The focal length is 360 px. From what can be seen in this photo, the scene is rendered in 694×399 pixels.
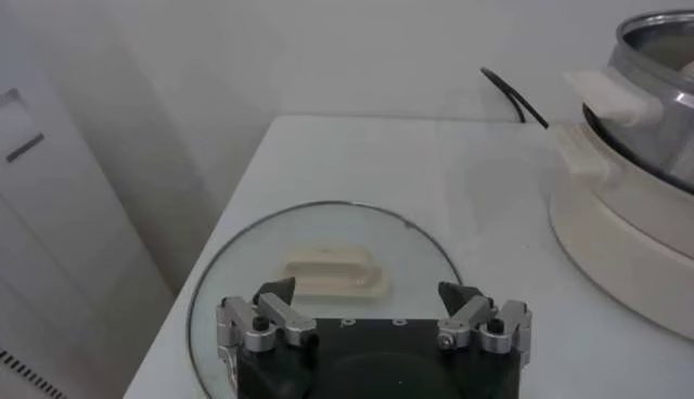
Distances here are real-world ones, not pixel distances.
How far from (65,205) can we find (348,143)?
0.46 metres

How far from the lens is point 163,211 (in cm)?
85.2

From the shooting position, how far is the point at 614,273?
352mm

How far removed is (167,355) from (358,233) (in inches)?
9.18

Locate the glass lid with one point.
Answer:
(325,229)

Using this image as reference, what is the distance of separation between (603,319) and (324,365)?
0.34 meters

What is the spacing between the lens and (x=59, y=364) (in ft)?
1.85

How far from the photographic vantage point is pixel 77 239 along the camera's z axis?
0.59 meters

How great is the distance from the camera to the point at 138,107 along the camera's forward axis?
2.236 feet

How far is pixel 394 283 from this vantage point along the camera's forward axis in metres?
0.38

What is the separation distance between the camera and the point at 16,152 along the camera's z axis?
48.9cm

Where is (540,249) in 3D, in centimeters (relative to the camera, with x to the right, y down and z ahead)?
(22.6, 5.7, 41.8)

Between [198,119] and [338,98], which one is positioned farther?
[198,119]

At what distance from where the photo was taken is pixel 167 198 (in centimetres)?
82.5

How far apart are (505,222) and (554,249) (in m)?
0.06

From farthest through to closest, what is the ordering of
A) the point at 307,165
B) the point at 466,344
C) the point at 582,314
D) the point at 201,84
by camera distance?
the point at 201,84
the point at 307,165
the point at 582,314
the point at 466,344

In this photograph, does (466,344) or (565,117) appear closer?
(466,344)

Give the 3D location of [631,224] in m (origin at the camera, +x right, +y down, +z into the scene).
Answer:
(0.262, 0.022, 0.327)
